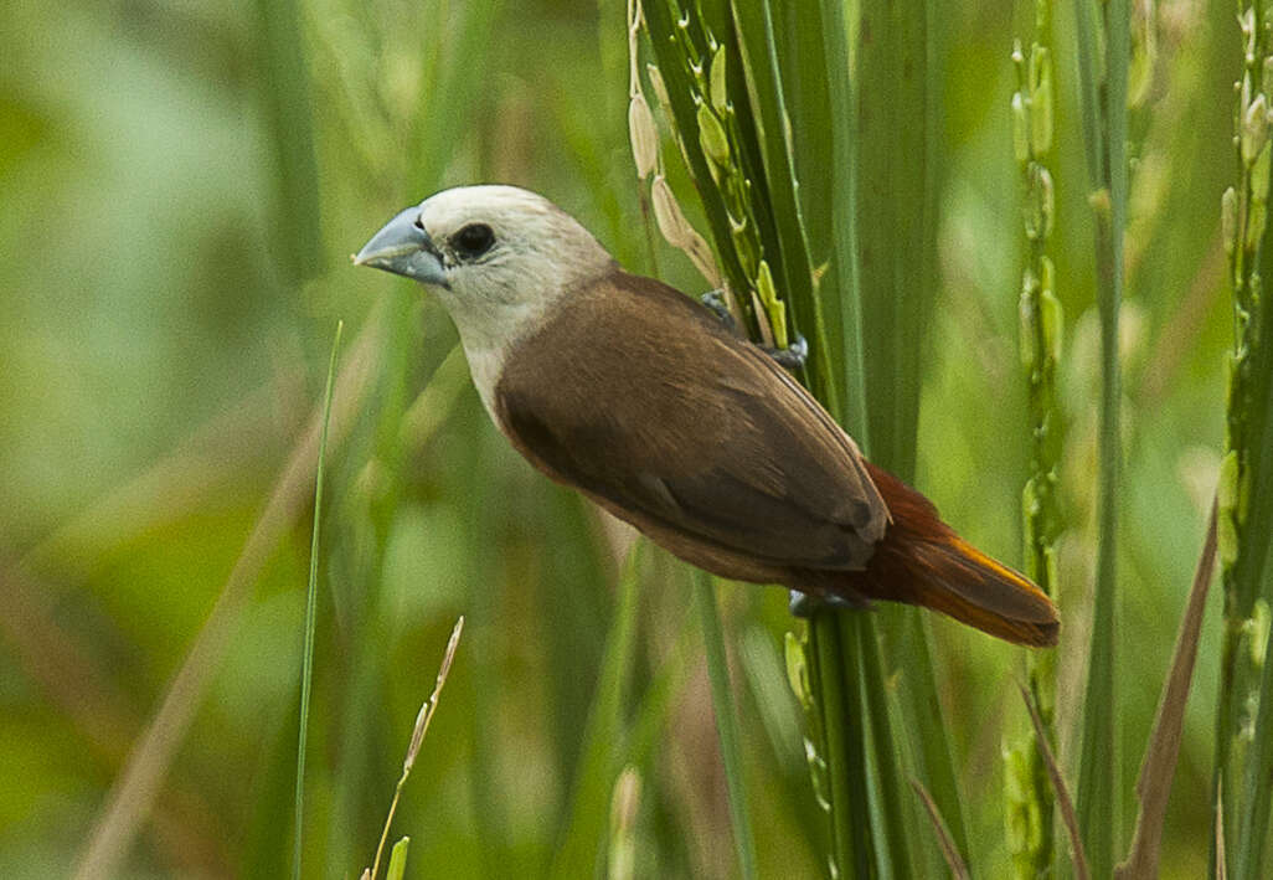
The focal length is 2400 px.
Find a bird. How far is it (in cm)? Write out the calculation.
Position in the image: (684, 420)
Edge pixels: (393, 221), (1050, 643)
Size in pixels = sqrt((1050 - 393)^2 + (643 - 221)^2) = 781 px
Real size ≈ 10.4 cm
Distance = focal length * real size / size in pixels = 2400 * 10.4 / 781 = 32.0 cm
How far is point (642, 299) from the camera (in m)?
0.333
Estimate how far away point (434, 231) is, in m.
0.340
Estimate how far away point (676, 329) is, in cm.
32.4
